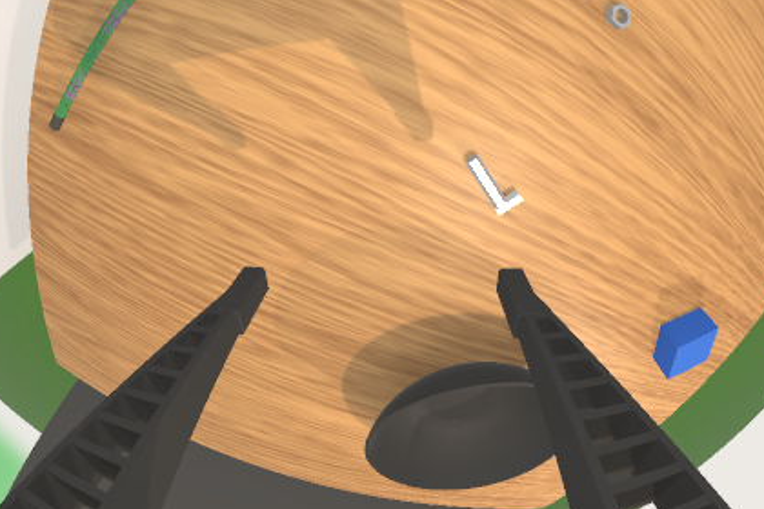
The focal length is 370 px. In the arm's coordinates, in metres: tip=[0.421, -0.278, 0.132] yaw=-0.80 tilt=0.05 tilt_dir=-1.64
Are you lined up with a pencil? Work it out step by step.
Pencil: pixel (97, 49)
Going straight down, the gripper lands at: (385, 192)
Offset right in the image ≈ -0.174 m
Offset up in the image ≈ 0.101 m
Image right, in the arm's axes = (cos(yaw), sin(yaw)) = (cos(-0.80), sin(-0.80)) = (0.697, -0.717)
Image up, in the arm's axes = (-sin(yaw), cos(yaw)) = (0.717, 0.697)
Move = offset right × image right + offset up × image up = -0.174 × (0.697, -0.717) + 0.101 × (0.717, 0.697) = (-0.049, 0.195) m
Goal = tip + move = (0.421, -0.278) + (-0.049, 0.195) = (0.372, -0.083) m
Length of the move = √((-0.049)² + 0.195²) = 0.201 m
Lined up (within 0.02 m)? 0.201 ≥ 0.02, so no
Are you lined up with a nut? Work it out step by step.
Nut: pixel (613, 17)
Going straight down, the gripper lands at: (385, 192)
Offset right in the image ≈ 0.124 m
Offset up in the image ≈ 0.103 m
Image right, in the arm's axes = (cos(yaw), sin(yaw)) = (cos(-0.80), sin(-0.80)) = (0.697, -0.717)
Image up, in the arm's axes = (-sin(yaw), cos(yaw)) = (0.717, 0.697)
Move = offset right × image right + offset up × image up = 0.124 × (0.697, -0.717) + 0.103 × (0.717, 0.697) = (0.160, -0.017) m
Goal = tip + move = (0.421, -0.278) + (0.160, -0.017) = (0.581, -0.295) m
Length of the move = √(0.160² + (-0.017)²) = 0.161 m
Lined up (within 0.02 m)? 0.161 ≥ 0.02, so no
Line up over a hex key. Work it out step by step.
Hex key: pixel (492, 186)
Going straight down, the gripper lands at: (385, 192)
Offset right in the image ≈ 0.058 m
Offset up in the image ≈ 0.005 m
Image right, in the arm's axes = (cos(yaw), sin(yaw)) = (cos(-0.80), sin(-0.80)) = (0.697, -0.717)
Image up, in the arm's axes = (-sin(yaw), cos(yaw)) = (0.717, 0.697)
Move = offset right × image right + offset up × image up = 0.058 × (0.697, -0.717) + 0.005 × (0.717, 0.697) = (0.044, -0.038) m
Goal = tip + move = (0.421, -0.278) + (0.044, -0.038) = (0.465, -0.316) m
Length of the move = √(0.044² + (-0.038)²) = 0.058 m
Lined up to begin with (within 0.02 m)? 0.058 ≥ 0.02, so no
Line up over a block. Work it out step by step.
Block: pixel (684, 342)
Going straight down, the gripper lands at: (385, 192)
Offset right in the image ≈ 0.242 m
Offset up in the image ≈ -0.124 m
Image right, in the arm's axes = (cos(yaw), sin(yaw)) = (cos(-0.80), sin(-0.80)) = (0.697, -0.717)
Image up, in the arm's axes = (-sin(yaw), cos(yaw)) = (0.717, 0.697)
Move = offset right × image right + offset up × image up = 0.242 × (0.697, -0.717) + (-0.124) × (0.717, 0.697) = (0.080, -0.260) m
Goal = tip + move = (0.421, -0.278) + (0.080, -0.260) = (0.501, -0.538) m
Length of the move = √(0.080² + (-0.260)²) = 0.272 m
Lined up to begin with (within 0.02 m)? 0.272 ≥ 0.02, so no
